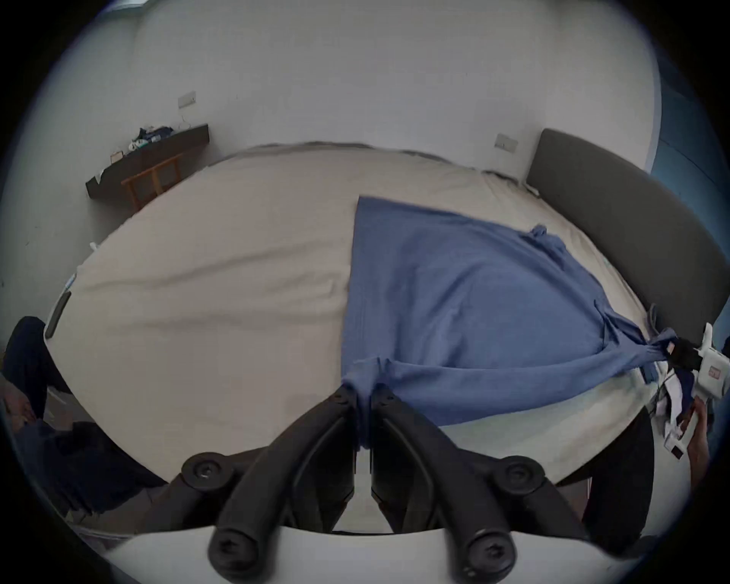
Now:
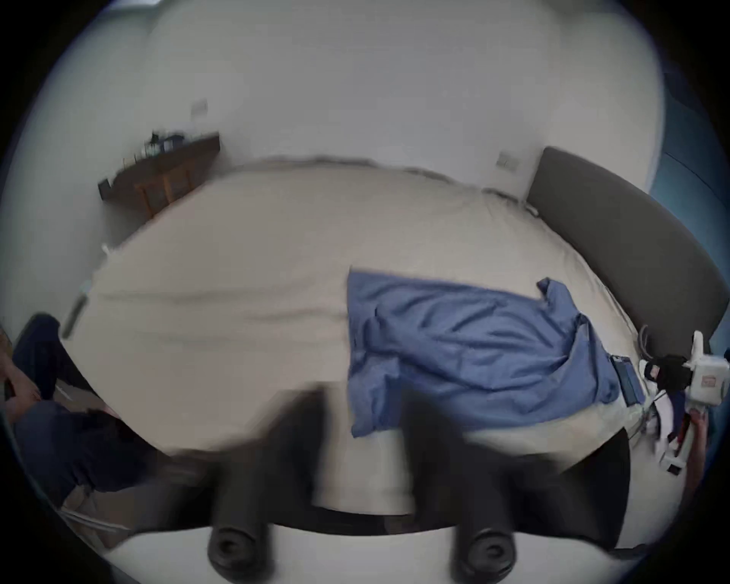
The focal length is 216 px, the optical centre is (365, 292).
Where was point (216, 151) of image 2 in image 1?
[206, 143]
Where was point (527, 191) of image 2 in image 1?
[527, 173]
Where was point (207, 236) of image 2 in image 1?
[194, 219]
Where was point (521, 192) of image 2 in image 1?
[521, 173]
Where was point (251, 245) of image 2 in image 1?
[240, 222]
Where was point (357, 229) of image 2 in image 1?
[355, 202]
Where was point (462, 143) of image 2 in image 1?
[458, 124]
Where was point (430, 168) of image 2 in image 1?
[426, 149]
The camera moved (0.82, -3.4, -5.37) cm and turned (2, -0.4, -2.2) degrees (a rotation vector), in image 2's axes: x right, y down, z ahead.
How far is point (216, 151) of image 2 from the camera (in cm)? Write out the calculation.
In image 1: (206, 143)
Lens distortion: too large to triangulate
Depth by eye ≈ 108.6 cm
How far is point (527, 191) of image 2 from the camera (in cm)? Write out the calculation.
In image 1: (527, 173)
Lens distortion: too large to triangulate
Depth by eye ≈ 119.8 cm
